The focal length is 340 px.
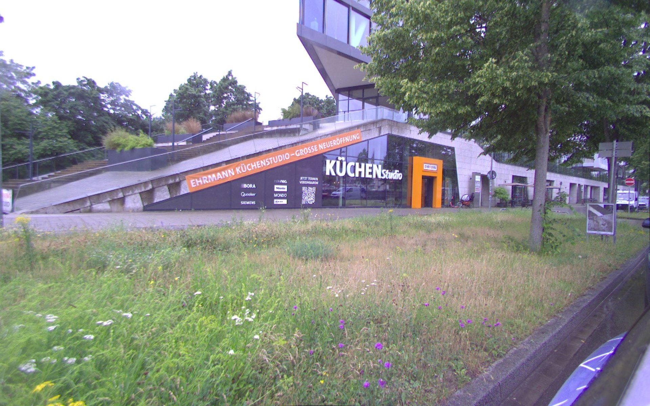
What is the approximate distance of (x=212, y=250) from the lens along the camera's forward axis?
6.02 meters

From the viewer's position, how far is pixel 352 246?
7.24 meters

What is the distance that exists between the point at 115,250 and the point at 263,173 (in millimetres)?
13519

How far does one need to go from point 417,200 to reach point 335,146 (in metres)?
9.17

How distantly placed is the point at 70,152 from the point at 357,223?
33.8 meters

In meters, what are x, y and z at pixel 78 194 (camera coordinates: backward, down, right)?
(-13.99, -0.19, -10.07)

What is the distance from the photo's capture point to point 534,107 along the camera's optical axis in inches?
289

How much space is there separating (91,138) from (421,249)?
1572 inches

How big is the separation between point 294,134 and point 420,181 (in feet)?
36.0

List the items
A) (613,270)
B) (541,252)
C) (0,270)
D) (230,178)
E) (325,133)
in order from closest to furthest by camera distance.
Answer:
(0,270), (613,270), (541,252), (230,178), (325,133)

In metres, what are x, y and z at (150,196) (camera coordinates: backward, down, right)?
(-15.19, -0.11, -7.70)

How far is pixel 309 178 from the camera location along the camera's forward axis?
20496 mm

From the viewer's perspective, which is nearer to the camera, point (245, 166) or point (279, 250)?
point (279, 250)

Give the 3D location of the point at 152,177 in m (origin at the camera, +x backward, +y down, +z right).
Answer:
(-15.47, -0.96, -7.72)

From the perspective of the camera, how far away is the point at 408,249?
24.3 feet

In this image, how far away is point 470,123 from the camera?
31.6 ft

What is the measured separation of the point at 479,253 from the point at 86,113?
39735 millimetres

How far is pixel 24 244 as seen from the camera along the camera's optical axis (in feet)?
17.8

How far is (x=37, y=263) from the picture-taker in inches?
192

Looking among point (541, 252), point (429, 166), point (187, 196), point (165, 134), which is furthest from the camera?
point (429, 166)

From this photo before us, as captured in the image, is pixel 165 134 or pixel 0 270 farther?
pixel 165 134

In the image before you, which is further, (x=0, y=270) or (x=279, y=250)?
(x=279, y=250)

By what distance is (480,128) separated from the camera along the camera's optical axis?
27.5 feet
